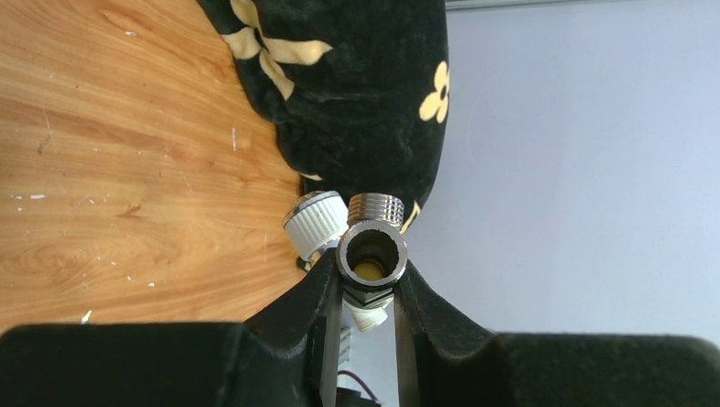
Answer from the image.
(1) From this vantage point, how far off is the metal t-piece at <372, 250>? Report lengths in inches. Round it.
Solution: 5 inches
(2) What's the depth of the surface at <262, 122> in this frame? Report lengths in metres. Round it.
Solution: 0.52 metres
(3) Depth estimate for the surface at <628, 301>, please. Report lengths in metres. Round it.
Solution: 0.71 metres
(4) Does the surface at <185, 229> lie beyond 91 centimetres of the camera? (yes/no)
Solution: no
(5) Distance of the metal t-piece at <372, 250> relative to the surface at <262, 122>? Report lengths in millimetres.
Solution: 426 millimetres
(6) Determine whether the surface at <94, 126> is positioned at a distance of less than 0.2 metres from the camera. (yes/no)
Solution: no
